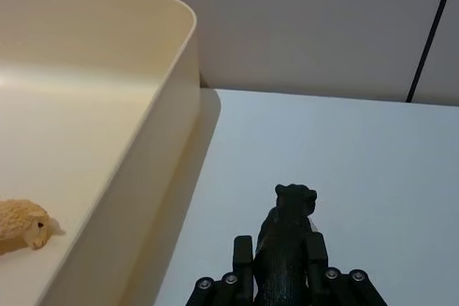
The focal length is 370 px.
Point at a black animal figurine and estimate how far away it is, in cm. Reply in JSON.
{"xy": [282, 299], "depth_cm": 14.6}
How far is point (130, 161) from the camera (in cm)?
16.2
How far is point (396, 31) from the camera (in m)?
0.273
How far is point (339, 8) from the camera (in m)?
0.266
